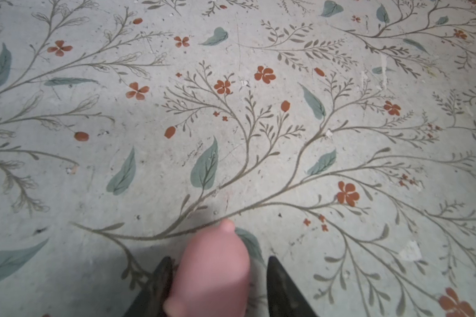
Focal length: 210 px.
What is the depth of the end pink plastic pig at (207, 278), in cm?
8.1
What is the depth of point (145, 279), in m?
0.096
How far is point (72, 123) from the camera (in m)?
0.122
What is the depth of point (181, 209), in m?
0.111
